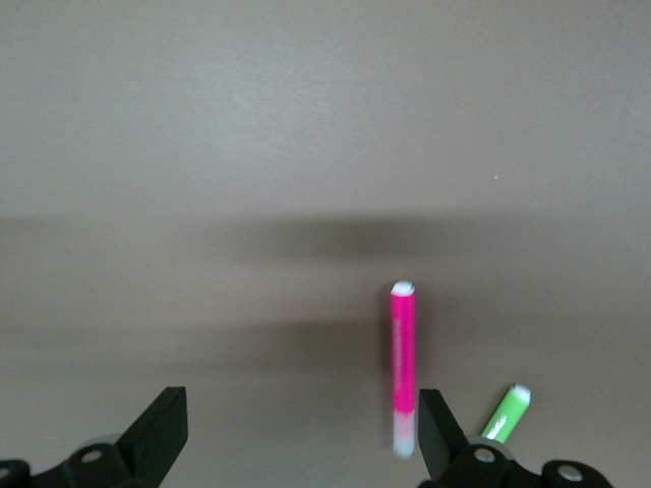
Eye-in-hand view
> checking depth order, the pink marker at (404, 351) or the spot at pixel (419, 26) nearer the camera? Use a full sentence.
Depth-wise, of the pink marker at (404, 351) and the spot at pixel (419, 26), the nearer is the spot at pixel (419, 26).
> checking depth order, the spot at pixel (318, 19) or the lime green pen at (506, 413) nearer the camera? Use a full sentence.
Depth-wise, of the spot at pixel (318, 19) and the lime green pen at (506, 413), the nearer is the spot at pixel (318, 19).
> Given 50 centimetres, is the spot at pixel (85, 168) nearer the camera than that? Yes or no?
Yes
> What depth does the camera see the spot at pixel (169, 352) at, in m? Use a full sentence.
The distance from the camera to the spot at pixel (169, 352) is 0.283 metres.
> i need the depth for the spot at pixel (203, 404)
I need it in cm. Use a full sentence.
Measured from the camera, the spot at pixel (203, 404) is 29.2 centimetres away.
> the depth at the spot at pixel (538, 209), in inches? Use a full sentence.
From the lens, the spot at pixel (538, 209) is about 10.5 inches away.
